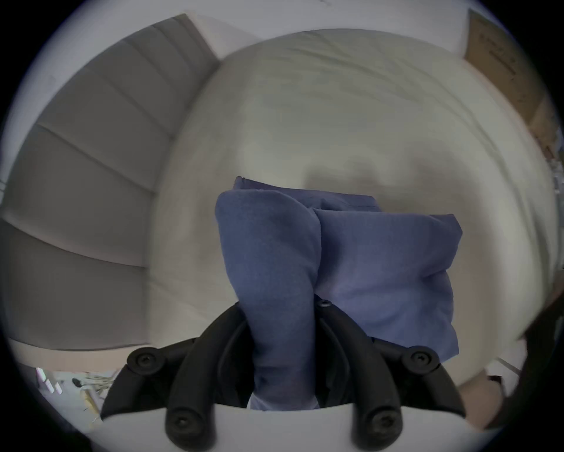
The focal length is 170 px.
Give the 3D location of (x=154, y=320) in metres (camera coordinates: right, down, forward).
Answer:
(-0.262, 0.192, 0.243)

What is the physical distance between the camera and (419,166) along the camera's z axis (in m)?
0.17

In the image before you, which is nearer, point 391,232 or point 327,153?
point 391,232

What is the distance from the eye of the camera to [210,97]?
15.46 inches

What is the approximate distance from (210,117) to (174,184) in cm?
19.7

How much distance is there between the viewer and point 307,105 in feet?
0.81

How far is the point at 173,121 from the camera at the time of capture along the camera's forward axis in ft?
1.04

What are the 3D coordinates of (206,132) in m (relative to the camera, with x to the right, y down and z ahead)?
(-0.177, -0.221, 0.326)

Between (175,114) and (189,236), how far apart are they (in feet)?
1.12

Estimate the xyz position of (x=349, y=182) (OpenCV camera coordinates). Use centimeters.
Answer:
(8.3, -5.5, 19.2)

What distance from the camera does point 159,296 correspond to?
0.25 m

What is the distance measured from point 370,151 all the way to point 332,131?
0.07m

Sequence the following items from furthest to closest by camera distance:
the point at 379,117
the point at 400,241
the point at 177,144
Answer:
1. the point at 177,144
2. the point at 379,117
3. the point at 400,241

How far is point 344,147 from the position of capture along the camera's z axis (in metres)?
0.20

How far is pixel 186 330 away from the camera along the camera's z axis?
215mm

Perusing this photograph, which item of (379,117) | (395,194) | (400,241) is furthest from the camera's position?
(379,117)

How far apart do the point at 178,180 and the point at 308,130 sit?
0.928 ft

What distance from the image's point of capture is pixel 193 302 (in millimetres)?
225

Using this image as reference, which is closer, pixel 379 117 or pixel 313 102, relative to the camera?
pixel 379 117

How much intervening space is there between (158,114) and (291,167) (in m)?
0.36

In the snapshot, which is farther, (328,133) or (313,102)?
(313,102)

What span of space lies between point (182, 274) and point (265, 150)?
24.6 centimetres

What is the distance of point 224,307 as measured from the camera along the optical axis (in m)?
0.21
